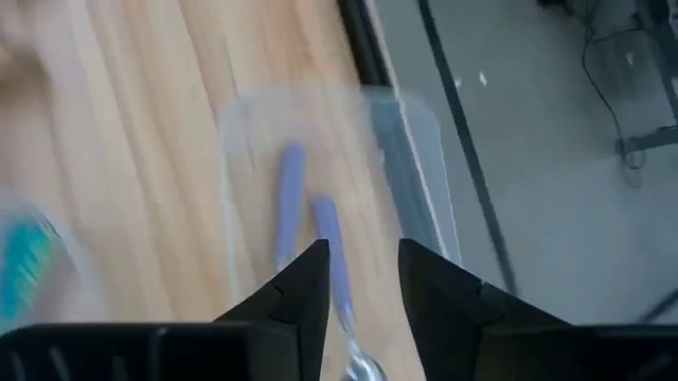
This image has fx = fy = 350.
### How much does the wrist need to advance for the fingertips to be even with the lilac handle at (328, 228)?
Estimated 148 millimeters.

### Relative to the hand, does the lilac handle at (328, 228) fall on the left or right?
Looks like left.

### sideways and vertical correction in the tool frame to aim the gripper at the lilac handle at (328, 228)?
Shift 17 millimeters to the left and 64 millimeters down.

